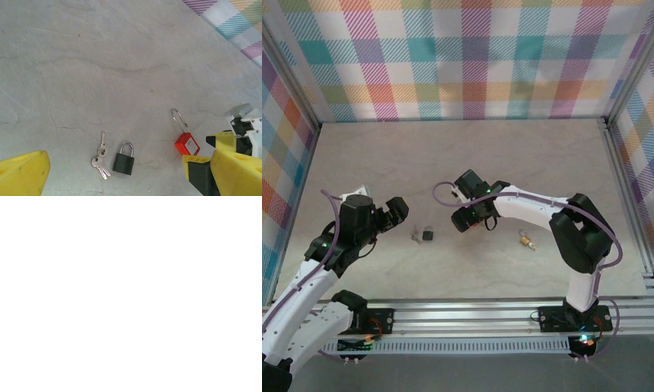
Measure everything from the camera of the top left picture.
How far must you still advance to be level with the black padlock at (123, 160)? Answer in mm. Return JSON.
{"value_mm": 121}
